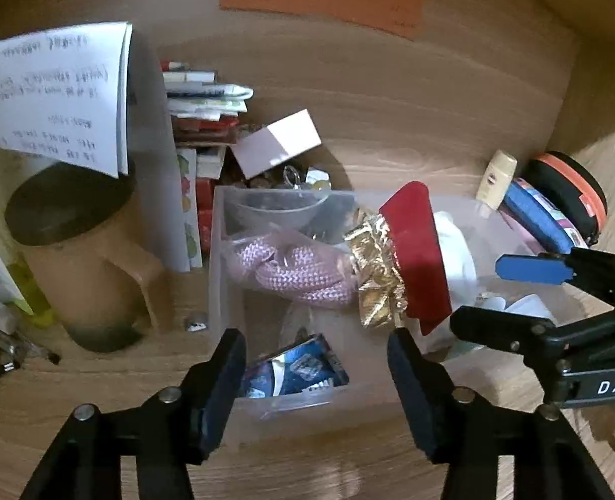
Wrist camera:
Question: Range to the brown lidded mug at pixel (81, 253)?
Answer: 12.3 centimetres.

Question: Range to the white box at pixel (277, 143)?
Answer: 24.4 centimetres.

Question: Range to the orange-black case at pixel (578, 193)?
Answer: 29.7 centimetres.

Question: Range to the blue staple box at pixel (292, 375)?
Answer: 12.0 centimetres.

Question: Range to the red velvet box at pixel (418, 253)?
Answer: 13.3 centimetres.

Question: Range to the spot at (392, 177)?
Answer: 38.0 centimetres.

